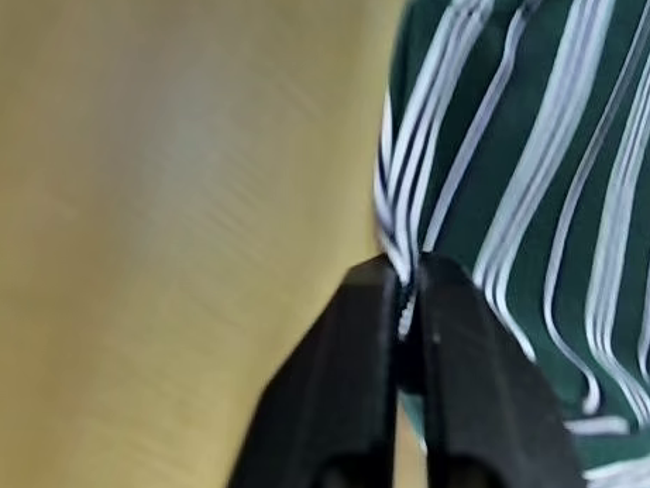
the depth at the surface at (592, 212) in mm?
142 mm
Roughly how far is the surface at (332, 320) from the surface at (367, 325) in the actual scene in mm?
6 mm
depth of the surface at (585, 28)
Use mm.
138 mm
